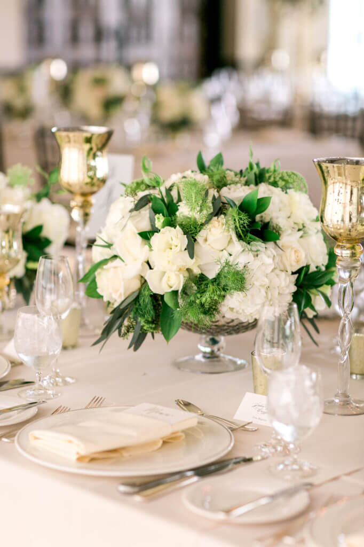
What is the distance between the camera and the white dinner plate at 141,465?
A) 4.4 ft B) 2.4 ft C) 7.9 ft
A
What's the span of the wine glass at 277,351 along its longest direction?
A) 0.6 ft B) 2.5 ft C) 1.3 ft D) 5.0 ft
A
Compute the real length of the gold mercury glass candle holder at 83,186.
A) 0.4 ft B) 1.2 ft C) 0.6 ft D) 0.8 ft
B
